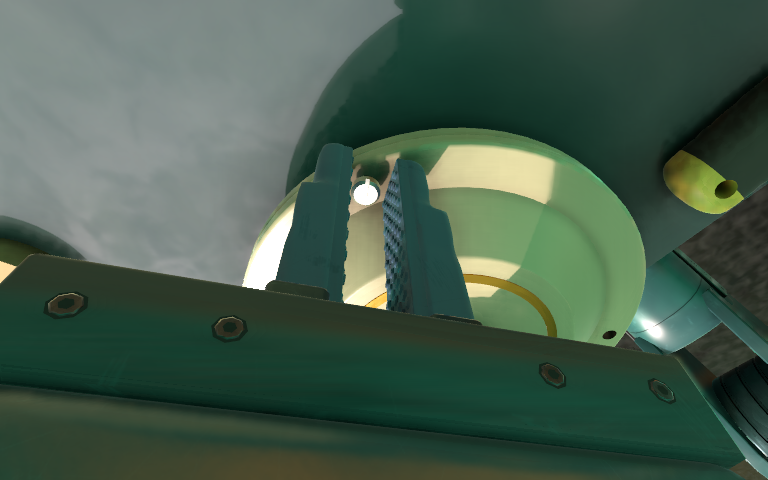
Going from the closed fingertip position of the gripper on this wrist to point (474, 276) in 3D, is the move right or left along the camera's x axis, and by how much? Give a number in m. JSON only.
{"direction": "right", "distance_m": 0.041}

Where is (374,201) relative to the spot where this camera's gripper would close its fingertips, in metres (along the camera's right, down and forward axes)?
(0.002, 0.009, 0.002)

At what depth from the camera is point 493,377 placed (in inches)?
2.50

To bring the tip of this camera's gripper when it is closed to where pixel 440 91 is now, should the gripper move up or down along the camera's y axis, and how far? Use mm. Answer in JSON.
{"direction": "up", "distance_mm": 43}

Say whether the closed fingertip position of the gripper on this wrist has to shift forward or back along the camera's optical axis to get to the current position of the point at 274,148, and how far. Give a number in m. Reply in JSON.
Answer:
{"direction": "forward", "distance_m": 0.048}

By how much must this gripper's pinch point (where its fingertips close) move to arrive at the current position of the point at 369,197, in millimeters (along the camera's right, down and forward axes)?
(0, 8, 1)

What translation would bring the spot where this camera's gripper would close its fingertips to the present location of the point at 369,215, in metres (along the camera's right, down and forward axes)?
(0.000, 0.013, 0.013)

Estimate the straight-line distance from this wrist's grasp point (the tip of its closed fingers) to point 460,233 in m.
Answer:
0.041

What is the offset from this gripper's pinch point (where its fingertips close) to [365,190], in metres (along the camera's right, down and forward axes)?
(-0.001, 0.005, 0.002)

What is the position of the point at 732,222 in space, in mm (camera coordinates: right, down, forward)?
(1014, -51, 1211)

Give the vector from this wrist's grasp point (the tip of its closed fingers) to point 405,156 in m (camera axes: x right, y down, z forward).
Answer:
(0.013, -0.007, 0.000)

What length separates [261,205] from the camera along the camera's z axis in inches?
8.57

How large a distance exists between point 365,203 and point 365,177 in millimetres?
10

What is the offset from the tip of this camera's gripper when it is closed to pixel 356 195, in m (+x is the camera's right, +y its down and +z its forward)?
(-0.004, 0.007, 0.000)

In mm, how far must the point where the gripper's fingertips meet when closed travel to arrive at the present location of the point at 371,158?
7

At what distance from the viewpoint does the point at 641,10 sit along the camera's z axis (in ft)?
0.551

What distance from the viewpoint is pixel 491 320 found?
17.9cm

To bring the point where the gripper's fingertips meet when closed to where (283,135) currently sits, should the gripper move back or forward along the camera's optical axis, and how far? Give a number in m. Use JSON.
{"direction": "forward", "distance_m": 0.044}
